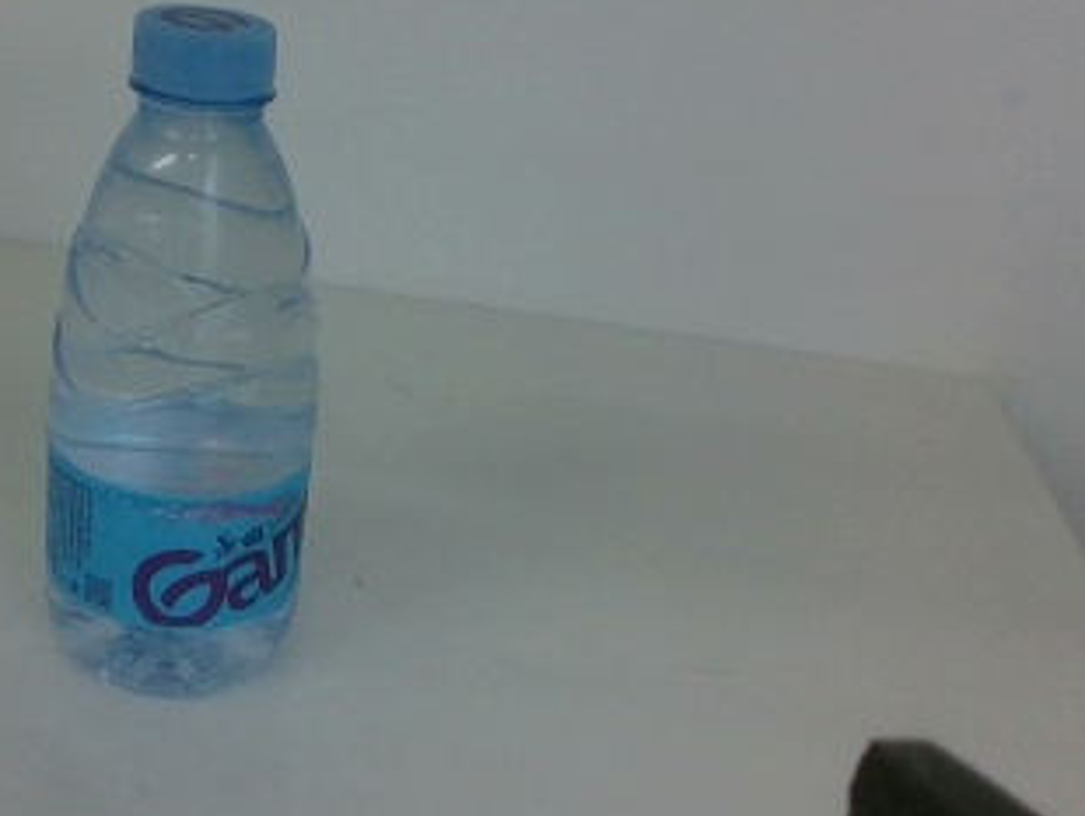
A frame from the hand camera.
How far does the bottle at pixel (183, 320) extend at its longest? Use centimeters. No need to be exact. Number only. 17
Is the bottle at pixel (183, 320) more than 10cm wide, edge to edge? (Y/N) N.
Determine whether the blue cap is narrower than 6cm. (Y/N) Y.
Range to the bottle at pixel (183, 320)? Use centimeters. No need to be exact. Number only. 36
